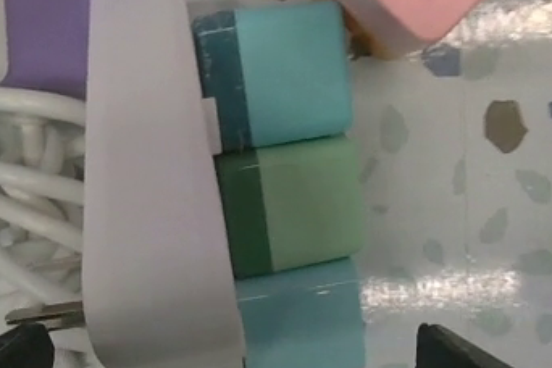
Turn this picture upside down. Is the white socket strip then on the left or right of the green plug at 296,202?
A. left B. right
Answer: B
If a zoomed-in crop is centered on the white socket strip and I want it on the green plug at 296,202 instead, which way do I slide the crop, right or left?
A. right B. left
Answer: A
